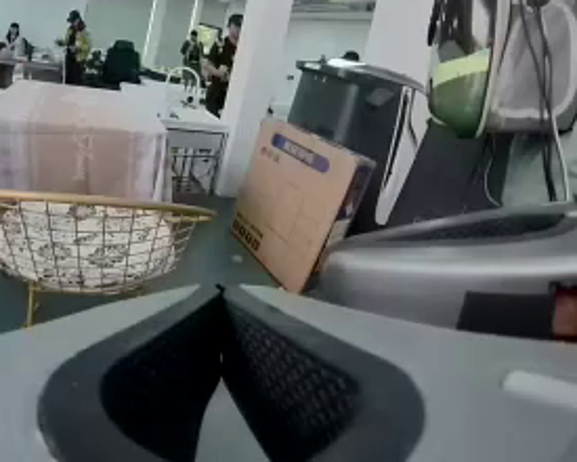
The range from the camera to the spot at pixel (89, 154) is 2.8ft.
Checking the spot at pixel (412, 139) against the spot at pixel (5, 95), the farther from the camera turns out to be the spot at pixel (412, 139).
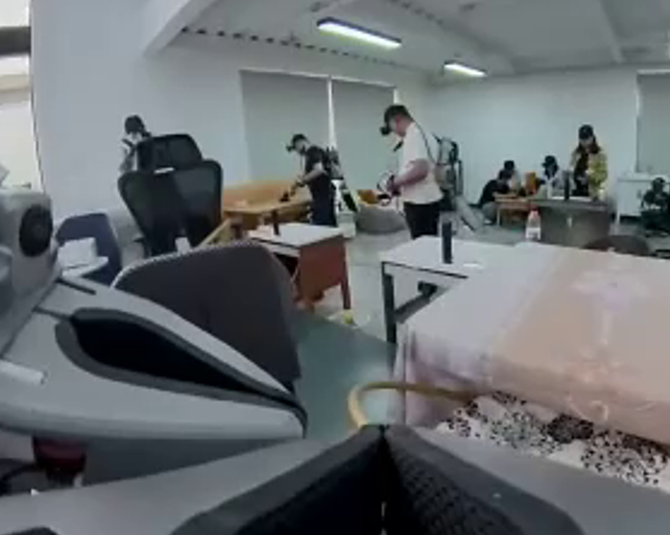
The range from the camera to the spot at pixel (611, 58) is 12.7ft.
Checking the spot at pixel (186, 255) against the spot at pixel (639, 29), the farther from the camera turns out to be the spot at pixel (639, 29).
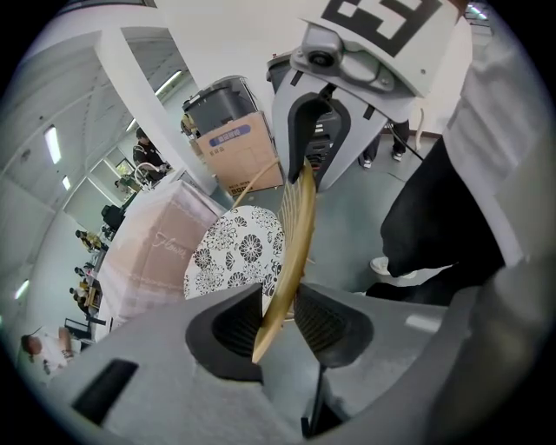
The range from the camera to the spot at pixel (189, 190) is 1.7ft.
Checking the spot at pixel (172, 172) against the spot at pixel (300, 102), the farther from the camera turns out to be the spot at pixel (172, 172).
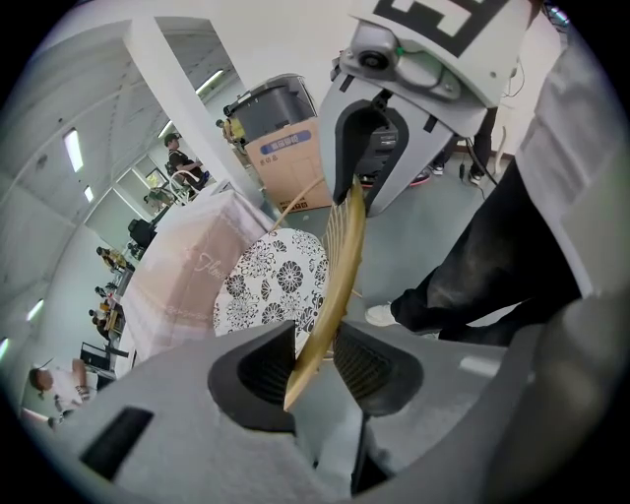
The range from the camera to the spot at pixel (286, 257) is 1.4ft.
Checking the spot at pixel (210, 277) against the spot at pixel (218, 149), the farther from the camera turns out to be the spot at pixel (218, 149).
